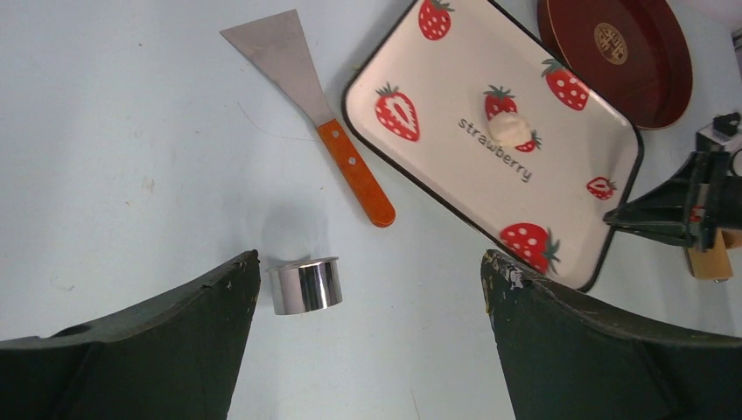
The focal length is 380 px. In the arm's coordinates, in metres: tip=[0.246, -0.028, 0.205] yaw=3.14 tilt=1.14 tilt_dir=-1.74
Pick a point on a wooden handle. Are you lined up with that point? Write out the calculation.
Wooden handle: at (356, 172)
Going straight down, the gripper lands at: (304, 280)
Error right in the picture ≈ 0.053 m
Error up in the picture ≈ 0.105 m
Picture right, in the arm's axes = (cos(yaw), sin(yaw)) = (cos(3.14), sin(3.14)) = (-1.000, 0.002)
Picture up, in the arm's axes = (-sin(yaw), cos(yaw)) = (-0.002, -1.000)
Move = error right × picture right + error up × picture up = 0.053 × (-1.000, 0.002) + 0.105 × (-0.002, -1.000) = (-0.053, -0.105) m
Target = tip + move = (0.246, -0.028) + (-0.053, -0.105) = (0.193, -0.133) m
Length of the move = √((-0.053)² + (-0.105)²) = 0.118 m
Lined up (within 0.02 m)? 0.118 ≥ 0.02, so no
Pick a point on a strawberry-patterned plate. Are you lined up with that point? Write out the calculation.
Strawberry-patterned plate: at (459, 67)
Going straight down, the gripper lands at: (304, 280)
Error right in the picture ≈ 0.187 m
Error up in the picture ≈ 0.259 m
Picture right, in the arm's axes = (cos(yaw), sin(yaw)) = (cos(3.14), sin(3.14)) = (-1.000, 0.002)
Picture up, in the arm's axes = (-sin(yaw), cos(yaw)) = (-0.002, -1.000)
Move = error right × picture right + error up × picture up = 0.187 × (-1.000, 0.002) + 0.259 × (-0.002, -1.000) = (-0.188, -0.259) m
Target = tip + move = (0.246, -0.028) + (-0.188, -0.259) = (0.058, -0.287) m
Length of the move = √((-0.188)² + (-0.259)²) = 0.320 m
Lined up (within 0.02 m)? 0.320 ≥ 0.02, so no
